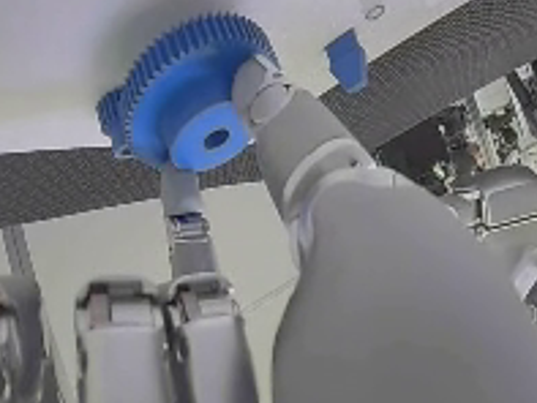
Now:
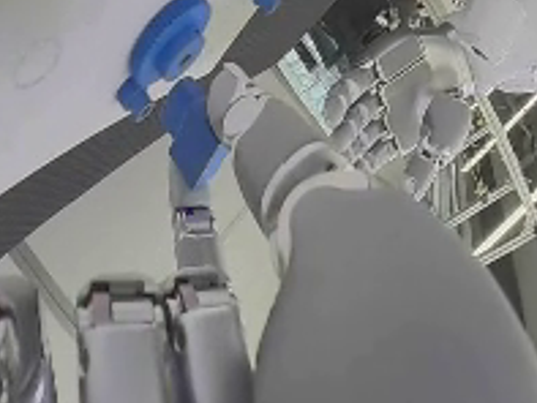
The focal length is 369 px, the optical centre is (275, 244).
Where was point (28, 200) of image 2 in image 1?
out of view
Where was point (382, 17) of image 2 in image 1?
[440, 168]
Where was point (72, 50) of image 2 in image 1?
out of view
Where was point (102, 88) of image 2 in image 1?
[68, 78]
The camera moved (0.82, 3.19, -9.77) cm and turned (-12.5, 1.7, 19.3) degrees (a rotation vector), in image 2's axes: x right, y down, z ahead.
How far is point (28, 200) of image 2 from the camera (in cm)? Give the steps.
Same point in image 1: out of view, so can't triangulate
Depth by eye ≈ 24.6 cm
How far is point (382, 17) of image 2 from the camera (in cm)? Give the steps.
Same point in image 1: (440, 168)
Lens distortion: too large to triangulate
Depth by eye ≈ 163.8 cm
